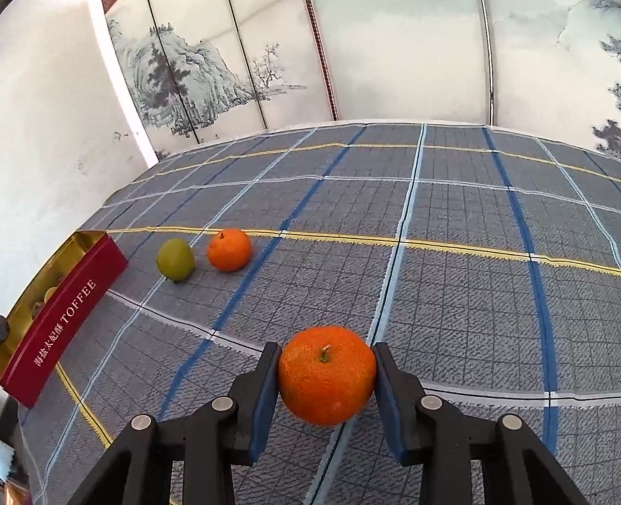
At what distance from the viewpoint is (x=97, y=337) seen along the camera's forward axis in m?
0.207

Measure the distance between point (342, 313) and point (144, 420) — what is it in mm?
128

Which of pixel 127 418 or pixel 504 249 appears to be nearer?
pixel 127 418

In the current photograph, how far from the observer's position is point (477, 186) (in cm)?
24.6

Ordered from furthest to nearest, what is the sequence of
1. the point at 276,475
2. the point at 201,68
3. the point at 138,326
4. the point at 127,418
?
the point at 201,68 > the point at 138,326 > the point at 127,418 > the point at 276,475

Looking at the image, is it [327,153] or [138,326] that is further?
[327,153]

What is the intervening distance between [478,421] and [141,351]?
22.1cm

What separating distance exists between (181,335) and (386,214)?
0.634 feet

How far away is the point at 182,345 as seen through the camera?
17.7cm

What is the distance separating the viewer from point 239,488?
0.317 ft

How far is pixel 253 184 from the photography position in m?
0.360

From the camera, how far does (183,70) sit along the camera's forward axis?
1131 mm

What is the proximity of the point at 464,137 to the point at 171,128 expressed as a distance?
1639 mm

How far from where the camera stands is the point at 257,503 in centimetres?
8.9

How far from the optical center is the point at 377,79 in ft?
2.327

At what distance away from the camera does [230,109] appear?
1.222 metres

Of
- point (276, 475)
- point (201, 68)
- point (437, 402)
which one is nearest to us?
point (437, 402)

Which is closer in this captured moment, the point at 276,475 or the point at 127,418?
the point at 276,475

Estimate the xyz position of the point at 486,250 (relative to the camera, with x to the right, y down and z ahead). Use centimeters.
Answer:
(12.9, -0.4, 17.7)

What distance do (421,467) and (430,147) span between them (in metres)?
0.366

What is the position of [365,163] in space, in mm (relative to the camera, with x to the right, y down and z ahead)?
(67, -111, 331)

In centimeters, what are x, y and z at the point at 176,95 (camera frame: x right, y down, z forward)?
(-75.2, -89.2, 125.8)

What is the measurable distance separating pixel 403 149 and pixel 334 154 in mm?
96
